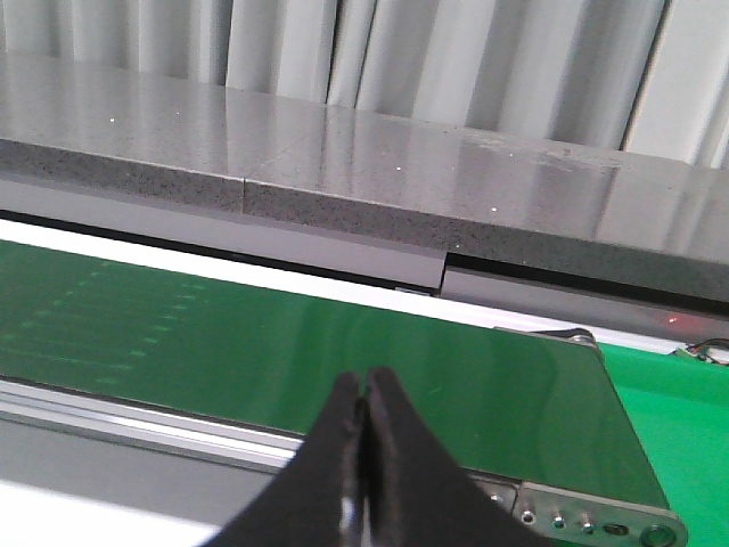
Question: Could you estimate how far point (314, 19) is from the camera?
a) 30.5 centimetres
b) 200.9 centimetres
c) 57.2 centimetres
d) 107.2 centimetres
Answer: d

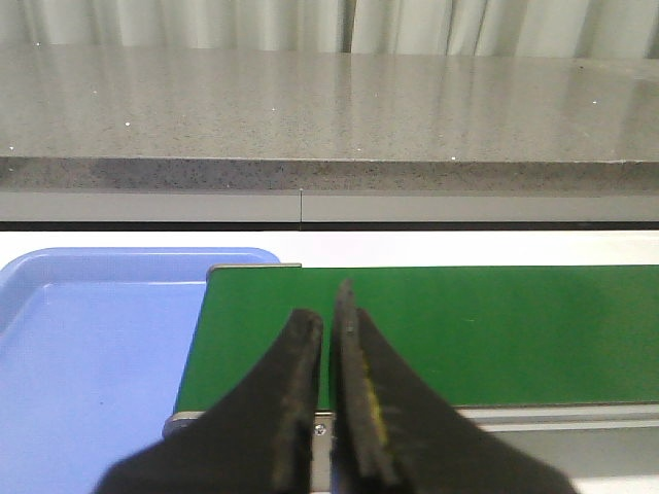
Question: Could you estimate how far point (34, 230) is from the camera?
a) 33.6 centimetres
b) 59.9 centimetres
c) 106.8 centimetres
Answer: b

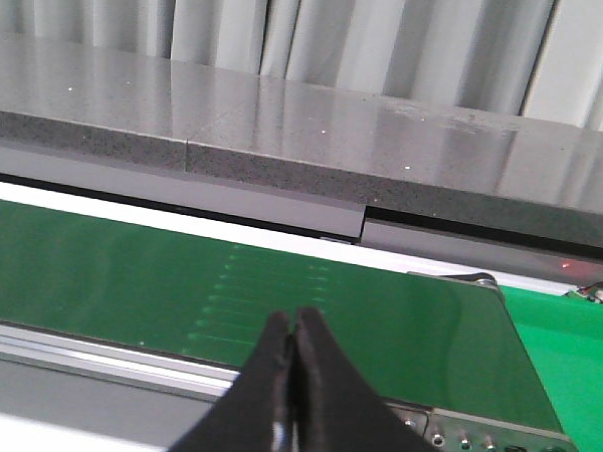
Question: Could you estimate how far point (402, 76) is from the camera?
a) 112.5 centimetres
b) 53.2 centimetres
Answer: a

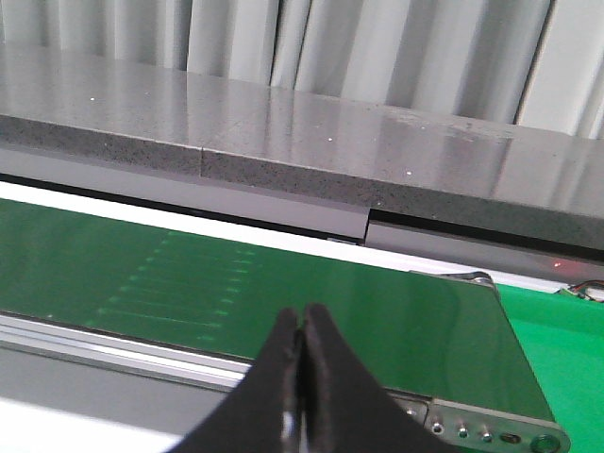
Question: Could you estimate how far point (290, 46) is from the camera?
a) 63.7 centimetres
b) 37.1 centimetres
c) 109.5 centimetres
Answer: c

